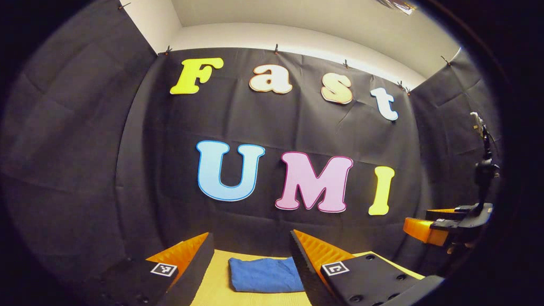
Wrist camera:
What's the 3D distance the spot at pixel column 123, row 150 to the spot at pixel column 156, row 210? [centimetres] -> 42.4 cm.
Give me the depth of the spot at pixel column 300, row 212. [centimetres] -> 75.0 cm.
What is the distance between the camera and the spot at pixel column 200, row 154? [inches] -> 30.2 in.
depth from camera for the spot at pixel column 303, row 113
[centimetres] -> 83.6 cm.
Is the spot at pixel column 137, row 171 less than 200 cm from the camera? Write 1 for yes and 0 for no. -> 1
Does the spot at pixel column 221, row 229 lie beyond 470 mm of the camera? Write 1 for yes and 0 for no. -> 1
